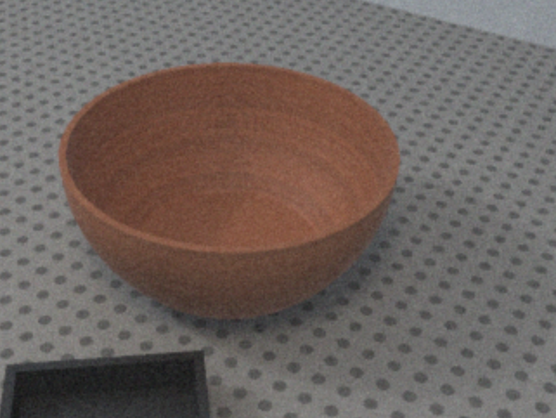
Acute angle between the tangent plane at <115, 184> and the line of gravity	30 deg
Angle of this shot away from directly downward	52 deg
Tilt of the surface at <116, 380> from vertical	0 deg
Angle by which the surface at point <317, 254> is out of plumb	5 deg
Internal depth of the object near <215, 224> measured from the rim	5.6 cm
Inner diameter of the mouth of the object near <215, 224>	13.0 cm
